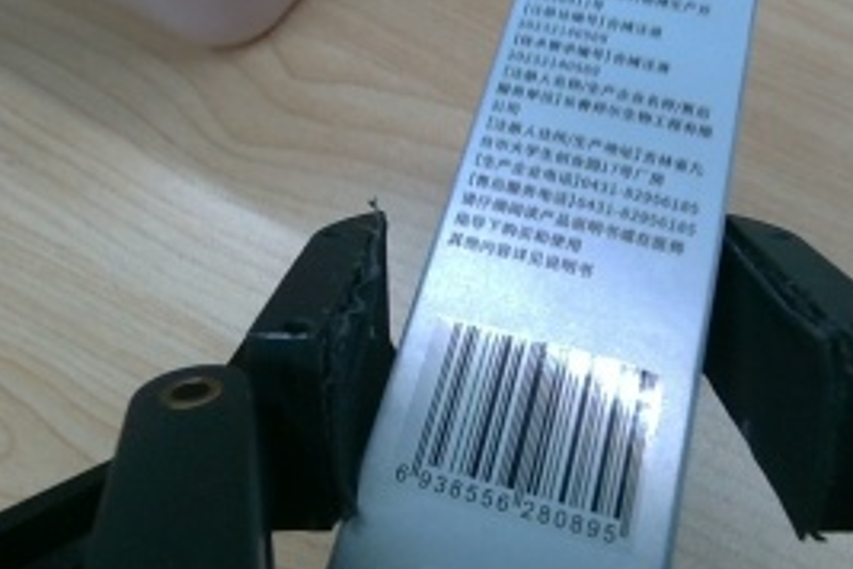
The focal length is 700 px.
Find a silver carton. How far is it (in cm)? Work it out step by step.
Pixel: (583, 254)
Opposite edges: (433, 246), (713, 294)
Size in pixels = sqrt((713 - 433)**2 + (294 - 246)**2) = 284 px
Physical size ~ 3.4 cm
Distance = focal length * physical size / size in pixels = 700 * 3.4 / 284 = 8.4 cm
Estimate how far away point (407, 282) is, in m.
0.174
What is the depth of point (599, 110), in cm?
9.1
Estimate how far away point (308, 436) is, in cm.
7.1
